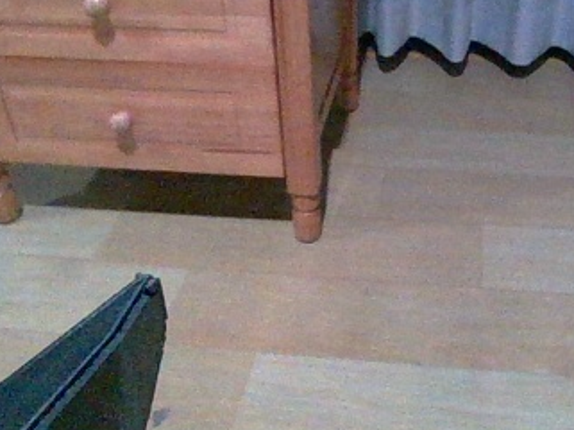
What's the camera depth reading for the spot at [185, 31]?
roughly 0.756 m
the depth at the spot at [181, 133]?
roughly 0.822 m
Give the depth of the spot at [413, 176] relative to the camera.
roughly 1.061 m
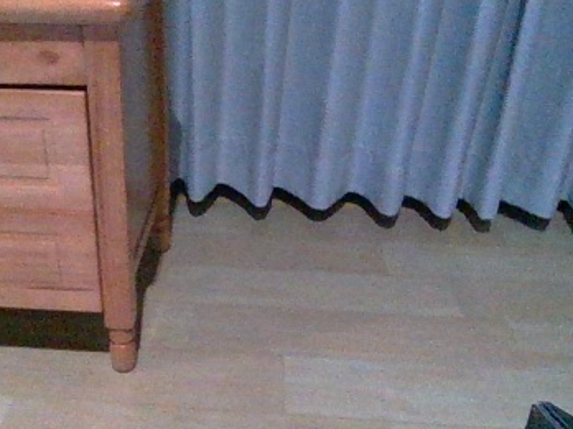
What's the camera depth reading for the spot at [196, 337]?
roughly 0.992 m
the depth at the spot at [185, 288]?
roughly 1.111 m
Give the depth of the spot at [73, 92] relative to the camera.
roughly 0.689 m
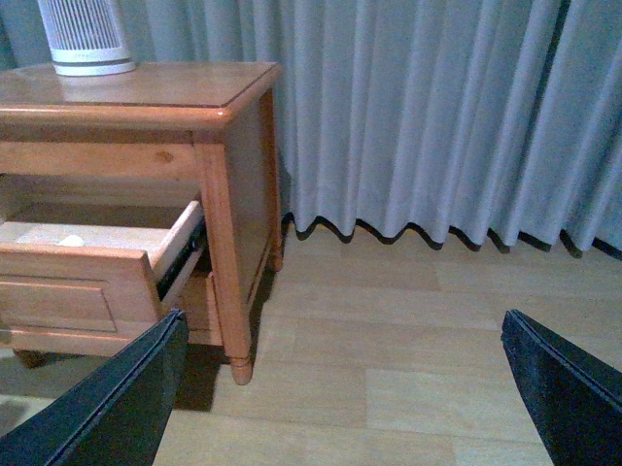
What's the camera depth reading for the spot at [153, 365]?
roughly 0.082 m
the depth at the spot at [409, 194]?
roughly 1.065 m
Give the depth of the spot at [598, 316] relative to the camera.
roughly 0.874 m
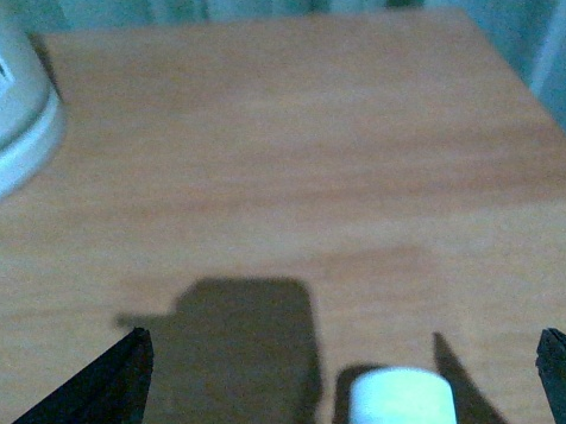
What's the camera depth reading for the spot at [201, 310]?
roughly 0.159 m
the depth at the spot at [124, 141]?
roughly 0.232 m
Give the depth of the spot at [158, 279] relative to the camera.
roughly 0.169 m
